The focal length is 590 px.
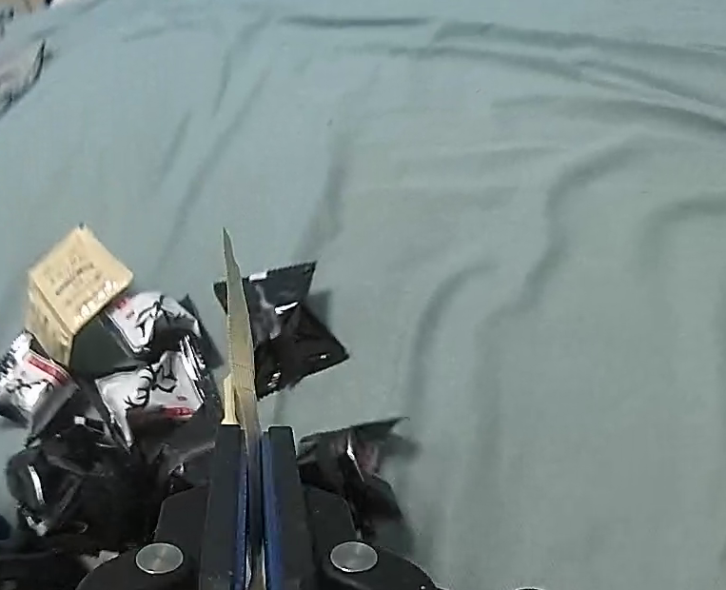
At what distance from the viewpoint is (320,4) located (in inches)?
23.45

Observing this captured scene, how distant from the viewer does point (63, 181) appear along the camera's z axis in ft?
1.495

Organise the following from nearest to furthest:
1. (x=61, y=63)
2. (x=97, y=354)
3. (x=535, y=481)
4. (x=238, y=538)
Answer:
1. (x=238, y=538)
2. (x=535, y=481)
3. (x=97, y=354)
4. (x=61, y=63)

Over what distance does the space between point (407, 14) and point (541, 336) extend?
0.392 metres

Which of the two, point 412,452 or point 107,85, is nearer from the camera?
point 412,452

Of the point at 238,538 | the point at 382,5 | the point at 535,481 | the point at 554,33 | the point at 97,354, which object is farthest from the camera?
the point at 382,5

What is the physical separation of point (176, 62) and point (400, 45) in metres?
0.240

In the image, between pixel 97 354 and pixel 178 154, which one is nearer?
pixel 97 354

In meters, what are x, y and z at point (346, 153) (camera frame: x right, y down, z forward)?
(-0.010, -0.101, 0.414)

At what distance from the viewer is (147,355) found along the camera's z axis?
0.283 m

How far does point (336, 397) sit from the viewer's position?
0.291 metres

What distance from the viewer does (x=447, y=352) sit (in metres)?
0.298

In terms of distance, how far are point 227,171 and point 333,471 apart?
0.264m

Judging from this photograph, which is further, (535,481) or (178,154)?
(178,154)

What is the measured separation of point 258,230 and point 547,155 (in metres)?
0.203

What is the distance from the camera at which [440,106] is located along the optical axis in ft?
1.432

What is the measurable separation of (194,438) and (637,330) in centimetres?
23.1

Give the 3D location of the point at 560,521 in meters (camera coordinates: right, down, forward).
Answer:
(0.090, 0.097, 0.234)

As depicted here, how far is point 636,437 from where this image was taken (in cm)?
25.2

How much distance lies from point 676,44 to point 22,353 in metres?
0.588

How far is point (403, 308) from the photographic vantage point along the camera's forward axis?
32.0 centimetres

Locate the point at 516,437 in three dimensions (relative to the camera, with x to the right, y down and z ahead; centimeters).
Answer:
(7.3, 6.5, 26.3)

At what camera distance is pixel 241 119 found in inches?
18.37
